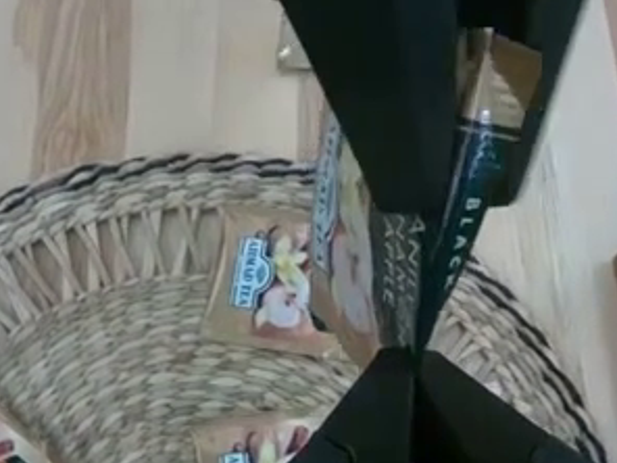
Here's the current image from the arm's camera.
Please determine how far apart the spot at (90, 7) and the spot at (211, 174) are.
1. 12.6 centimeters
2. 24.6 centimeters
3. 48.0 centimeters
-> 1
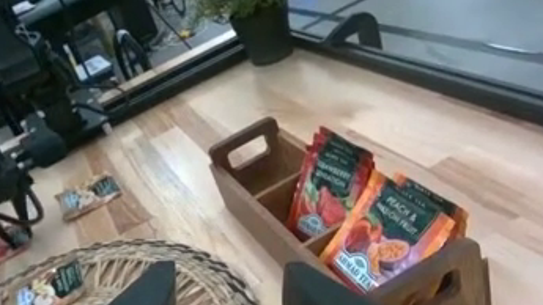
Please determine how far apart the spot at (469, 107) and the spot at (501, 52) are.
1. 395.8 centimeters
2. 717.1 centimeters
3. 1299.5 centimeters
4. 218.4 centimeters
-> 4
